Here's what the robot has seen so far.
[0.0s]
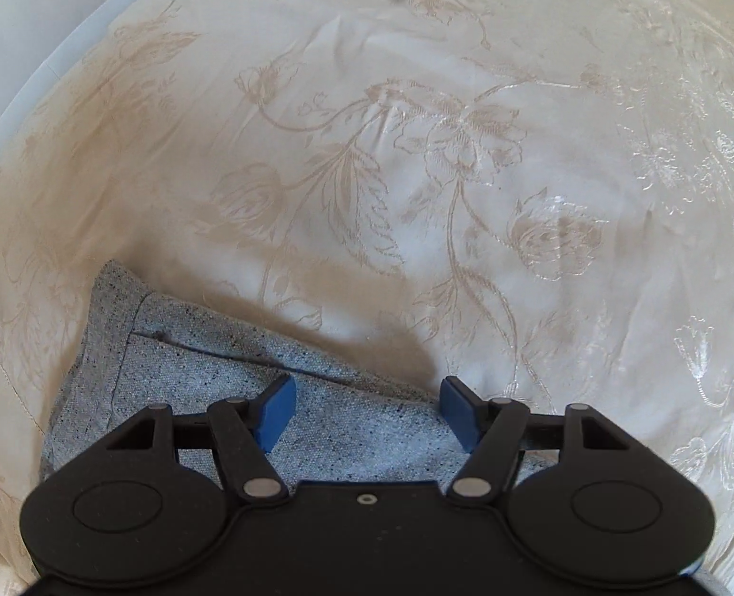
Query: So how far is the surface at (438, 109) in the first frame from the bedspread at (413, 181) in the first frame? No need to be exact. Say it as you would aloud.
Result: six centimetres
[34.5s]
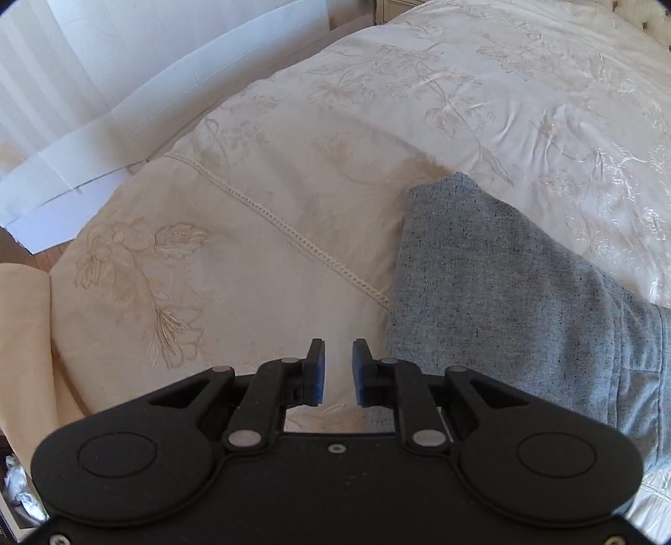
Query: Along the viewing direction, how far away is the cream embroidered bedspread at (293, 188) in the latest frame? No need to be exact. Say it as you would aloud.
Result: twenty-six centimetres
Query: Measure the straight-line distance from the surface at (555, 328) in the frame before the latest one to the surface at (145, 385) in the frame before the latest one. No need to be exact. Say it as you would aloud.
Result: twenty-two centimetres
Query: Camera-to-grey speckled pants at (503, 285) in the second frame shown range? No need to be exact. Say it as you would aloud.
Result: eighteen centimetres
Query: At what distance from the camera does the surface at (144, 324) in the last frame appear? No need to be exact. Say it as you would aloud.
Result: twenty-one centimetres
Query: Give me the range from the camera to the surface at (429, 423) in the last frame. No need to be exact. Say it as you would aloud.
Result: six centimetres
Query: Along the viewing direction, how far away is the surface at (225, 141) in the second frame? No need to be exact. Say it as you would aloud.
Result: twenty-eight centimetres
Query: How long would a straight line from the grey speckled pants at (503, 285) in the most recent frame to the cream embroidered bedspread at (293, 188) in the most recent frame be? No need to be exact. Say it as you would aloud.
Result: eighteen centimetres
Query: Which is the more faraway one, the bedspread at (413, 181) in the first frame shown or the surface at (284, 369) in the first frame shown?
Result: the bedspread at (413, 181) in the first frame shown
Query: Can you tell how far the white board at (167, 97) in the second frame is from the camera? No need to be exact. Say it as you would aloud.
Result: eighty-one centimetres
